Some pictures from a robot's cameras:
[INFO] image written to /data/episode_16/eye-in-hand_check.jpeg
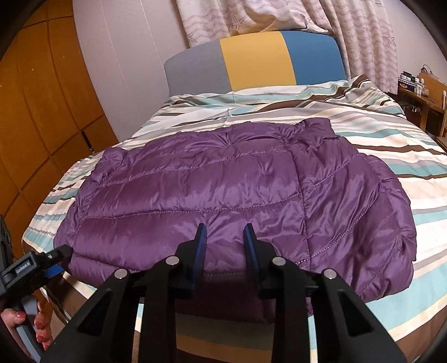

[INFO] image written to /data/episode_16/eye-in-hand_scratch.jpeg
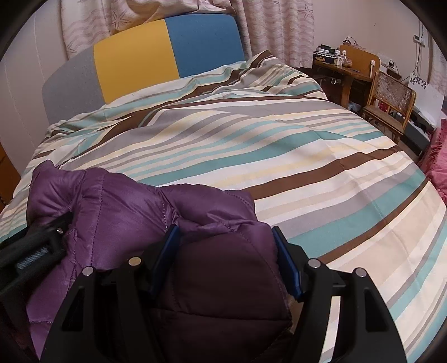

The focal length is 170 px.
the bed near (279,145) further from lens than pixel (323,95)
No
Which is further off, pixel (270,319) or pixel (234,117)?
Pixel (234,117)
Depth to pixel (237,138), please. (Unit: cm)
Around 21.6 cm
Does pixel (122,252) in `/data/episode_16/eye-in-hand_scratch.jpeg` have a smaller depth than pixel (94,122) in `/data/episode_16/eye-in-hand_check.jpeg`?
Yes
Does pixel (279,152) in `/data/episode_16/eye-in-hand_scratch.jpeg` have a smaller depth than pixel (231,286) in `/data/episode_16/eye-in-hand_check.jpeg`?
No
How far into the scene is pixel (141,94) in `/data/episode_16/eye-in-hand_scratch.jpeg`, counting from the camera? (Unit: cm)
Around 63.5 cm
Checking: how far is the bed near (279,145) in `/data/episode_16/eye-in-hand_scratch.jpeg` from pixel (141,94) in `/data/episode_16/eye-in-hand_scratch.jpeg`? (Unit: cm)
Around 71.9 cm
